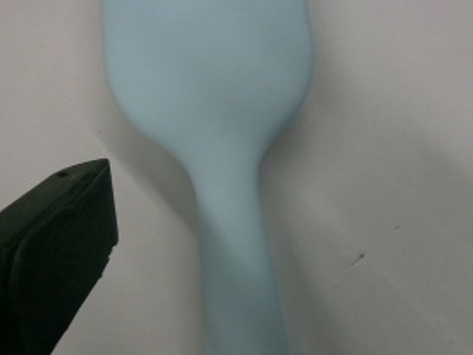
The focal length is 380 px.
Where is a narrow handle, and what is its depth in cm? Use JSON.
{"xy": [241, 307], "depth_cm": 11.3}
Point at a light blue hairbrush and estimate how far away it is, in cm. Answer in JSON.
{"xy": [208, 35], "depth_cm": 12.4}
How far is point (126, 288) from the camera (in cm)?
13.7
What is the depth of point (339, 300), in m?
0.14
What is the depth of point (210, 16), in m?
0.12
